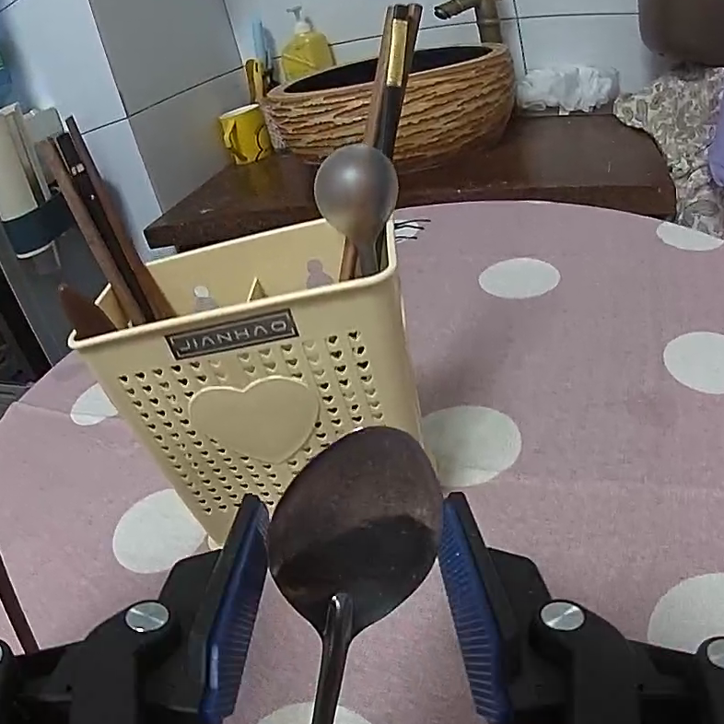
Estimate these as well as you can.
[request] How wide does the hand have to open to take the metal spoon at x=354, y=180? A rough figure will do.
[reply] 3 centimetres or so.
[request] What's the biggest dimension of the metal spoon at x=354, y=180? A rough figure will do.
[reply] around 5 centimetres
